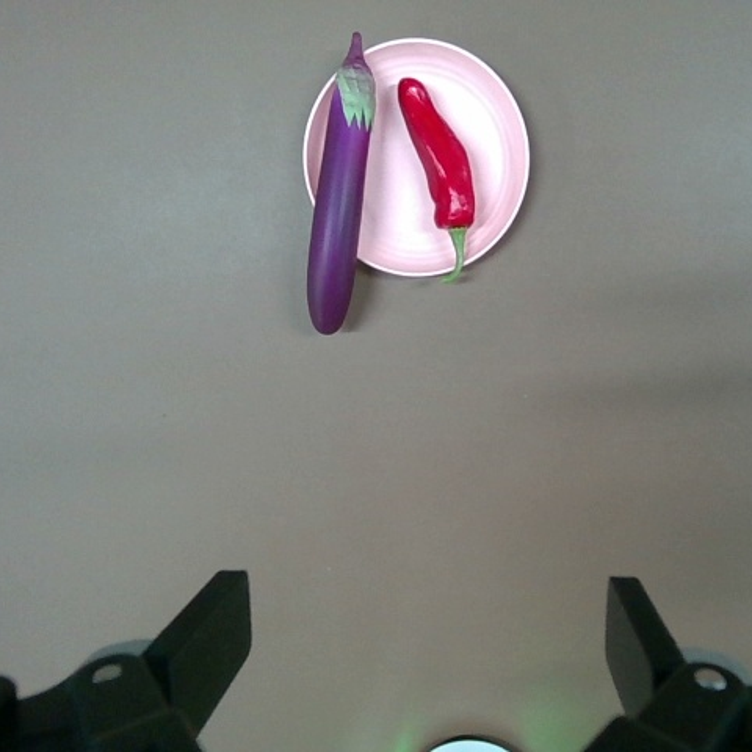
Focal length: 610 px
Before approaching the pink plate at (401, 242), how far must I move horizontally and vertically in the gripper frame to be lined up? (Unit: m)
Left 0.051 m, then up 0.157 m

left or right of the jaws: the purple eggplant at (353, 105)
Left

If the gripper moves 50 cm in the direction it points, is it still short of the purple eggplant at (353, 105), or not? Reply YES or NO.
NO

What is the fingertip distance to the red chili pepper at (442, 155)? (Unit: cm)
~43.1 cm

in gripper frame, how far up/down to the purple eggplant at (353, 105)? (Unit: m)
Up 0.258 m

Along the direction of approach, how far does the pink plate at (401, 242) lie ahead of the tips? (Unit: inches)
~16.3 in

